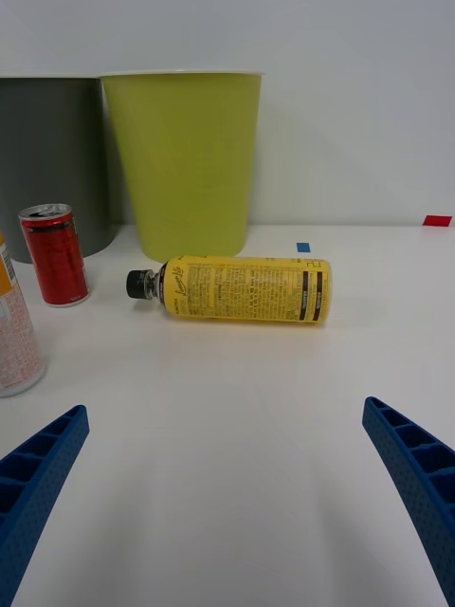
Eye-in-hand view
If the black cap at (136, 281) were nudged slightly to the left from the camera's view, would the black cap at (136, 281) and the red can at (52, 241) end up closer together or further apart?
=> closer together
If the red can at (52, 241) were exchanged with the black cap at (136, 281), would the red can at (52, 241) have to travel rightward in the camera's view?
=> yes
